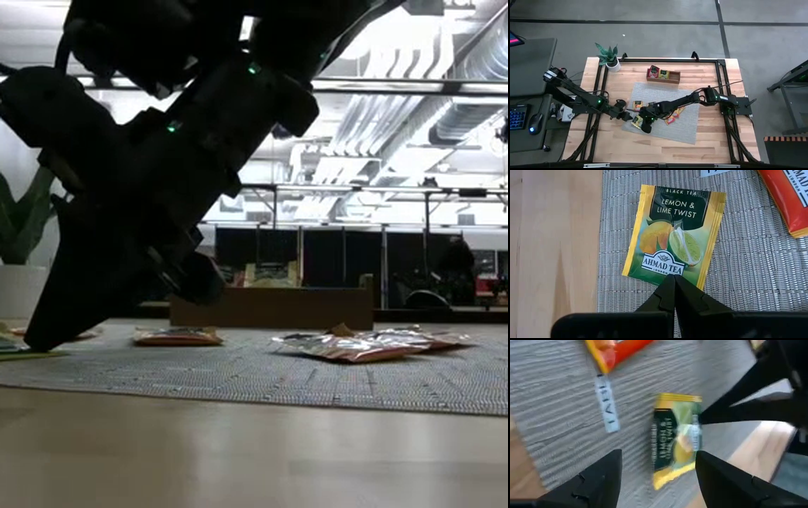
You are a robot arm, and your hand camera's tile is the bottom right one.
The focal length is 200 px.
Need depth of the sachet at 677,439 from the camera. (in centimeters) 15.3
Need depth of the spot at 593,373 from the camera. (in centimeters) 10.7
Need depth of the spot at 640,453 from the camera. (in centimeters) 14.0
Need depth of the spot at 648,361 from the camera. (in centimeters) 13.7
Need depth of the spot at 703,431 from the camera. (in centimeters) 19.8
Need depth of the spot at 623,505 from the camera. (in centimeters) 13.3
